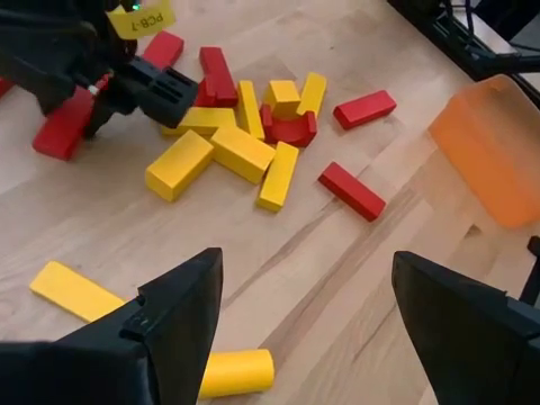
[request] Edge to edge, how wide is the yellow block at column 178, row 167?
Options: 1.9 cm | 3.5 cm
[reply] 3.5 cm
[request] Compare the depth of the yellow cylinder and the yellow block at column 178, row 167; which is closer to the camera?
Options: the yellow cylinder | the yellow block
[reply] the yellow cylinder
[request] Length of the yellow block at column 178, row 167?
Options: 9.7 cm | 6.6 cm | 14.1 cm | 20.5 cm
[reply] 6.6 cm
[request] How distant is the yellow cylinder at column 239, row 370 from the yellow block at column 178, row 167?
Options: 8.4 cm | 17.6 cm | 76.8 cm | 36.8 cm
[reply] 17.6 cm
